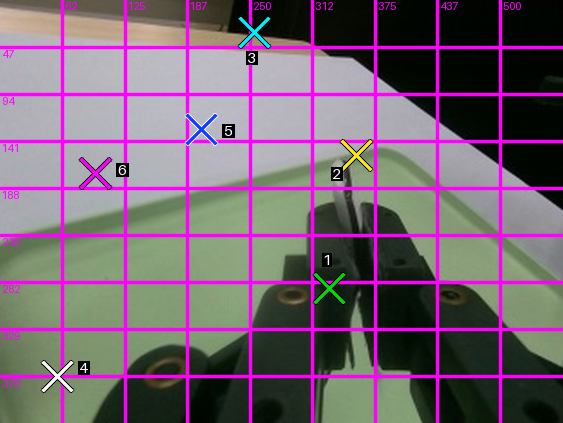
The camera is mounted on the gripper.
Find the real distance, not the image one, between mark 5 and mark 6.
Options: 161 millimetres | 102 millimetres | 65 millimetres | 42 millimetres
102 millimetres
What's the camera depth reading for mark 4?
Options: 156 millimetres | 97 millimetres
156 millimetres
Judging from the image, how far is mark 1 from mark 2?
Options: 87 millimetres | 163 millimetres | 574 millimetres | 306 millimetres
306 millimetres
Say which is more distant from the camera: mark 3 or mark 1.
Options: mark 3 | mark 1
mark 3
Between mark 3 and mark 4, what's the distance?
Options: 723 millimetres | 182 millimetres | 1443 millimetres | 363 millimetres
1443 millimetres
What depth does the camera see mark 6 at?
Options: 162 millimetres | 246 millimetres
246 millimetres
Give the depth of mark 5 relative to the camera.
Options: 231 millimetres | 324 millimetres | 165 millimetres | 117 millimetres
324 millimetres
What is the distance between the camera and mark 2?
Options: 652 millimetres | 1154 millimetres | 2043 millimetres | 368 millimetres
368 millimetres
